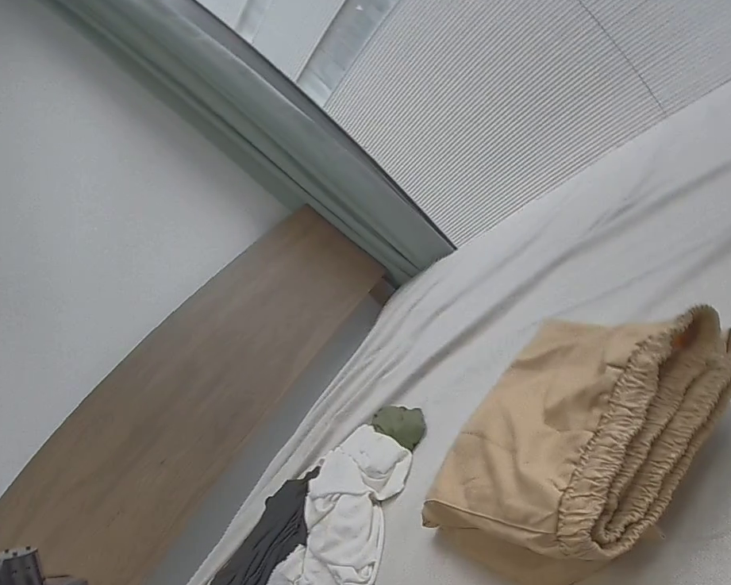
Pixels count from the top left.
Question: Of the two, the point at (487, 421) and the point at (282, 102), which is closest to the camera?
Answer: The closer one is the point at (487, 421).

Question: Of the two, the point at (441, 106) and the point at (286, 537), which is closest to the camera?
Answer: The closer one is the point at (286, 537).

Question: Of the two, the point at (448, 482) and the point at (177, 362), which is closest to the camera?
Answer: The closer one is the point at (448, 482).

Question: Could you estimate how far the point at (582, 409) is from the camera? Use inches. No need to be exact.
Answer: It's roughly 9 inches from the lens.

